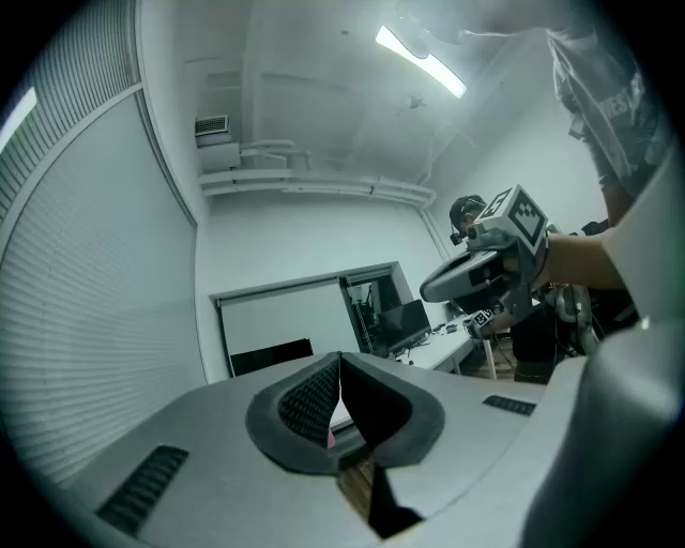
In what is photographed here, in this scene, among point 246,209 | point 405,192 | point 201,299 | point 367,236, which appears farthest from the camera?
point 405,192

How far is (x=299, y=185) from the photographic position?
1693mm

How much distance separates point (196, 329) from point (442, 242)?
355.6 cm

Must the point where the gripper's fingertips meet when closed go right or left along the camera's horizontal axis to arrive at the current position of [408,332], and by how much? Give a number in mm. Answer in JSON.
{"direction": "right", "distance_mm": 661}

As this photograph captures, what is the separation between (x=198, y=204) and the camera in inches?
46.84

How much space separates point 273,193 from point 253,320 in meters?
1.613

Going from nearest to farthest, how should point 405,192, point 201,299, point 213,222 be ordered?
point 201,299
point 213,222
point 405,192

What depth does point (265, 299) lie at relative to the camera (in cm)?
154.4

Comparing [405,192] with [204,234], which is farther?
[405,192]

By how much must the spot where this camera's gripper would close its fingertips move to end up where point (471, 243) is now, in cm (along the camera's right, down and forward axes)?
(18.7, -10.0, 8.9)

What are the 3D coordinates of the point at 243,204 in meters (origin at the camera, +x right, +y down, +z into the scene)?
(-1.177, -0.857, 1.719)

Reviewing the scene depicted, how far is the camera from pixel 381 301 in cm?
211.6

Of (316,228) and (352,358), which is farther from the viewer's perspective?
(316,228)

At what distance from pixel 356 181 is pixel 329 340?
1951mm

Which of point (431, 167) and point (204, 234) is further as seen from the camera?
point (431, 167)

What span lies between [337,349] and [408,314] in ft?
2.643

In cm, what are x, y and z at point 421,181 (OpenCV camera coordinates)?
(159.9, -184.1, 272.5)

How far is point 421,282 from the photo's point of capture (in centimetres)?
213.1

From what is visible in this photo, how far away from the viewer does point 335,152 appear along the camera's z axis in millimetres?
2114

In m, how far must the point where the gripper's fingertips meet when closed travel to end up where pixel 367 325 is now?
1.886

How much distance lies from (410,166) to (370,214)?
4.859ft

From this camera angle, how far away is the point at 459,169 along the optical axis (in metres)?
2.185

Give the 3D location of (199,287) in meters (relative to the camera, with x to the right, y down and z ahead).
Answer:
(-1.159, 0.104, 1.090)

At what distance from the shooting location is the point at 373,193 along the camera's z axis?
7.089 feet

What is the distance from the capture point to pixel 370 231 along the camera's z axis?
2.189 m

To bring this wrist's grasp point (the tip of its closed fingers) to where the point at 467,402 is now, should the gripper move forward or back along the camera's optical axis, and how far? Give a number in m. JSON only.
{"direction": "back", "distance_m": 0.071}

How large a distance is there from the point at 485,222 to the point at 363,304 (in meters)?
1.862
